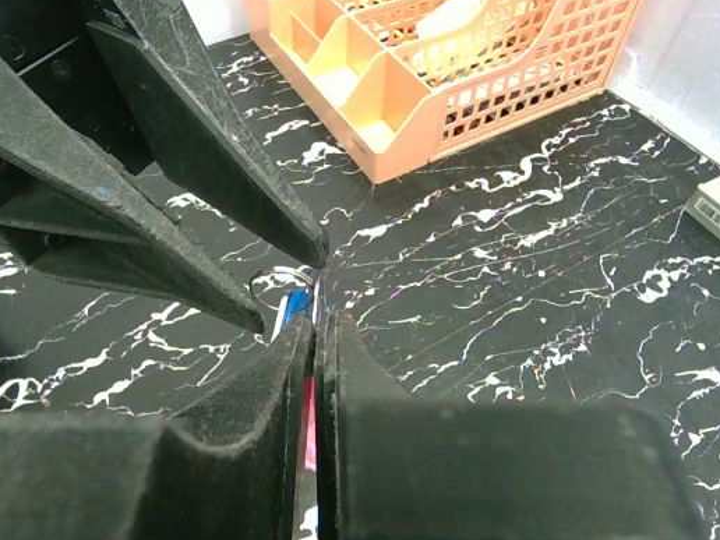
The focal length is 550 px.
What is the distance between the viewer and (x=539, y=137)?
59.9 centimetres

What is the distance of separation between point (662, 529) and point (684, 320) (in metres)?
0.50

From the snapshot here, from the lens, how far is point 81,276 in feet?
0.52

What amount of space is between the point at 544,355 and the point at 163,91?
38.0cm

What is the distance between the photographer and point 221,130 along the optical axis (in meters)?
0.14

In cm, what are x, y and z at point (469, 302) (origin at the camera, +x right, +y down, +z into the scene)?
(9.3, 2.7, 47.1)

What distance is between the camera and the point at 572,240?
51.3 centimetres

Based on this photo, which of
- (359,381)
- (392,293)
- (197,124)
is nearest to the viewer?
(359,381)

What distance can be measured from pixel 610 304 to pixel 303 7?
46.6cm

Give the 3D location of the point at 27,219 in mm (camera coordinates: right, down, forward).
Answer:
(-90, -14, 145)

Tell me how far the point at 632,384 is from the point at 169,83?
41.3cm

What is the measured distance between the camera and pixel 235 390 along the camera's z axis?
0.09 meters

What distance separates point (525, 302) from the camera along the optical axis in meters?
0.47

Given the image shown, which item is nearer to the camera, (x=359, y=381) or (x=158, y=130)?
(x=359, y=381)

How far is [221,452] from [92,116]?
0.15 metres

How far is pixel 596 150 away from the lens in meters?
0.59

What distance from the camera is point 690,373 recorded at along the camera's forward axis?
434 mm

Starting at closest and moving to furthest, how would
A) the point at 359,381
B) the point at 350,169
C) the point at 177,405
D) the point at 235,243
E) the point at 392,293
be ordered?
the point at 359,381, the point at 177,405, the point at 392,293, the point at 235,243, the point at 350,169

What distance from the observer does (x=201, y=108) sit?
0.450 ft

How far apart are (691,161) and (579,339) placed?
27.4 cm

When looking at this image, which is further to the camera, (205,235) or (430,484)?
(205,235)

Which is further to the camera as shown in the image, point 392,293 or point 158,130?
point 392,293

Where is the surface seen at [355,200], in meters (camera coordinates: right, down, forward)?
(-0.005, -0.069, 0.541)
